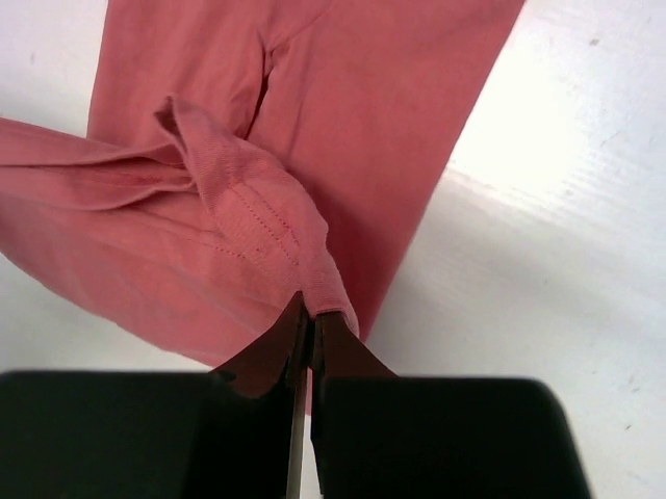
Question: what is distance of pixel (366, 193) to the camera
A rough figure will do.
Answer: Roughly 242 mm

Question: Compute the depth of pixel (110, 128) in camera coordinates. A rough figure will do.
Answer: Roughly 277 mm

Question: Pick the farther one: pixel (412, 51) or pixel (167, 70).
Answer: Pixel (167, 70)

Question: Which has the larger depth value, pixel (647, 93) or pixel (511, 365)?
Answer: Pixel (511, 365)

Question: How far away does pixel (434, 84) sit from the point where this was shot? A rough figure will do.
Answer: Roughly 223 mm

